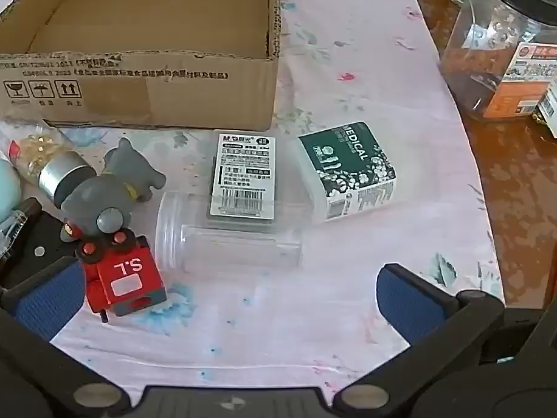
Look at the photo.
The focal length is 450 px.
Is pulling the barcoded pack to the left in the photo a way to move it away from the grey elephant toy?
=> no
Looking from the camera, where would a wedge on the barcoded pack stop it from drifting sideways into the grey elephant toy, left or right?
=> left
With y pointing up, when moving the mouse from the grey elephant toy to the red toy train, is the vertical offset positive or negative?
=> negative
